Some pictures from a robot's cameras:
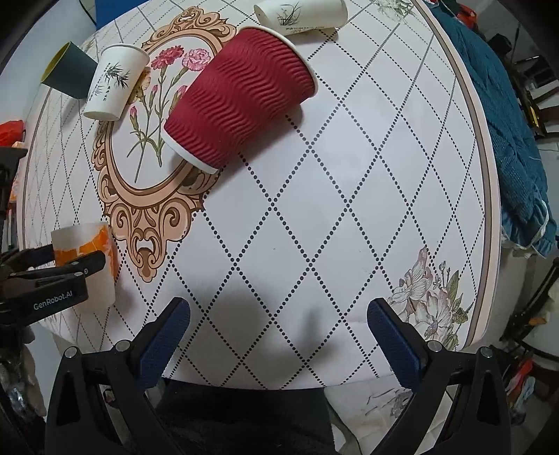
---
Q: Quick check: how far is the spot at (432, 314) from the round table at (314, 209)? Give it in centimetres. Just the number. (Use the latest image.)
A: 17.3
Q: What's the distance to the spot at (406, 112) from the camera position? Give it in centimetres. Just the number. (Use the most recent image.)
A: 16.2
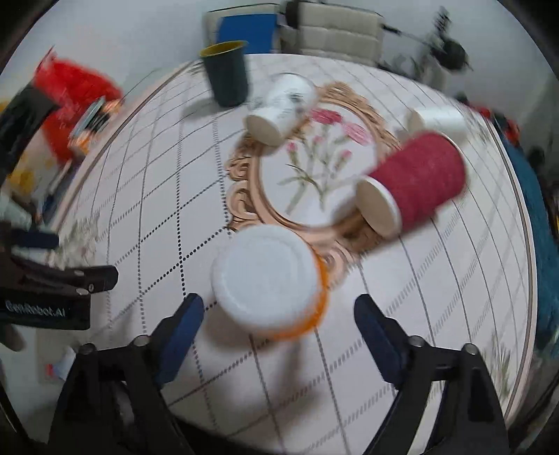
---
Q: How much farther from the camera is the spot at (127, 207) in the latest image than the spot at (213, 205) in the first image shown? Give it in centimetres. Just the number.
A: 2.9
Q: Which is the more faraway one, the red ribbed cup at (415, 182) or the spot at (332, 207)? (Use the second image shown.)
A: spot at (332, 207)
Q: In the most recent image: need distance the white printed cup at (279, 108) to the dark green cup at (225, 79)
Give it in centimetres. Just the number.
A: 11.7
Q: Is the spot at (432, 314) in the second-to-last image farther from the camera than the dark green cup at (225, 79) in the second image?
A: No
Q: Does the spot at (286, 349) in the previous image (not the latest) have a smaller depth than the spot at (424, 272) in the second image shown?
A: No
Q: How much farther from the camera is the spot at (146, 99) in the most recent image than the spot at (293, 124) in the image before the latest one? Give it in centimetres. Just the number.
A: 14.6
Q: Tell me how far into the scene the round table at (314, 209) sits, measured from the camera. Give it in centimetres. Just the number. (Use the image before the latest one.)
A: 17.3
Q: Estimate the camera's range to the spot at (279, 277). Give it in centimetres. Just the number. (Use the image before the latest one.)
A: 17.8
